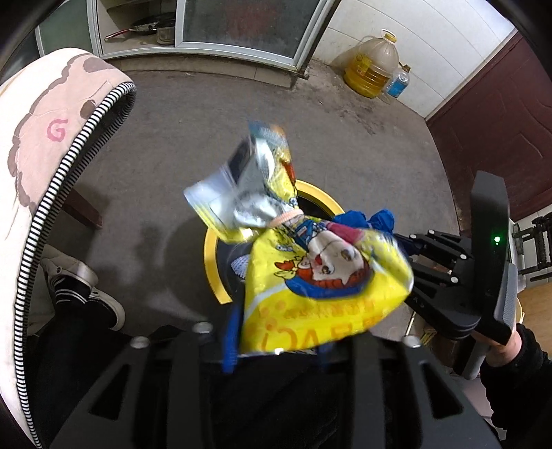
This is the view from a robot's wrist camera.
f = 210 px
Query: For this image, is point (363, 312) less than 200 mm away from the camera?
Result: yes
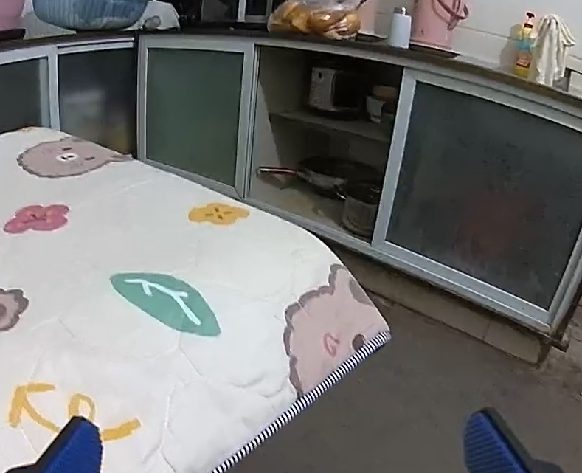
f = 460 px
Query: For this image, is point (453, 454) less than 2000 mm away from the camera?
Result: yes
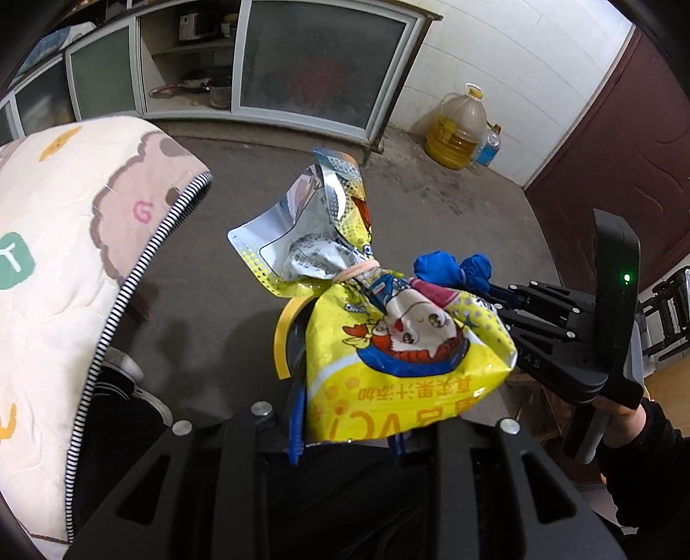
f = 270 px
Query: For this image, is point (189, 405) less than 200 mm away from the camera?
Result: no
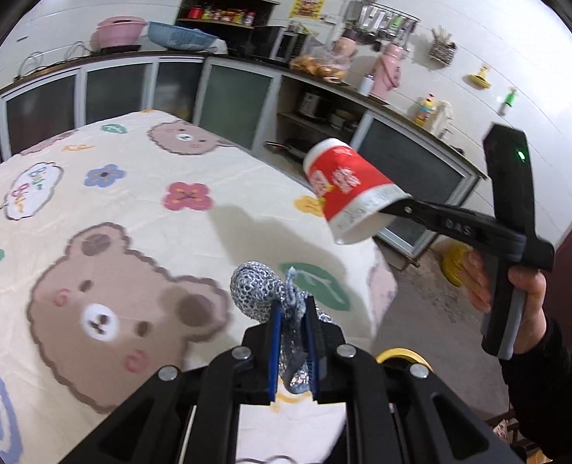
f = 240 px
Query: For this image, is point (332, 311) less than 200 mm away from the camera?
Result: no
